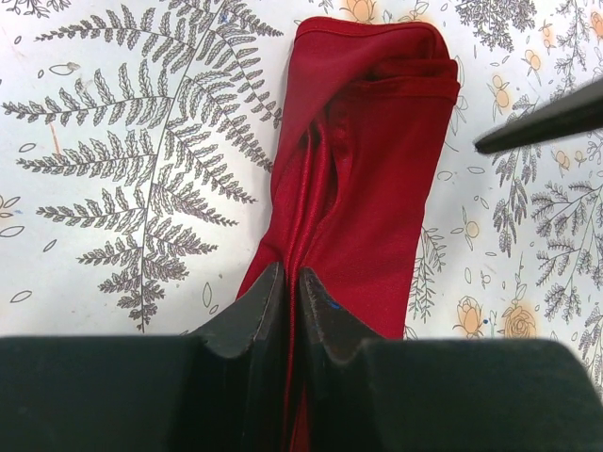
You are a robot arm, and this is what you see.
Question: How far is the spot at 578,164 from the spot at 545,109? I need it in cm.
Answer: 18.4 centimeters

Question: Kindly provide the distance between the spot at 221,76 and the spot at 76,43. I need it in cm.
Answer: 5.5 centimeters

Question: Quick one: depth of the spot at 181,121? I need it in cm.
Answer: 14.8 centimeters

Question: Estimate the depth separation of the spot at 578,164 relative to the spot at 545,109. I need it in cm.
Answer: 14.0 centimeters

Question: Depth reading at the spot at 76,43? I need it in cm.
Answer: 13.6 centimeters

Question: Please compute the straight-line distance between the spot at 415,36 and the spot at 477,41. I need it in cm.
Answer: 8.3 centimeters

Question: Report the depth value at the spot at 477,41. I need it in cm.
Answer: 22.3 centimeters

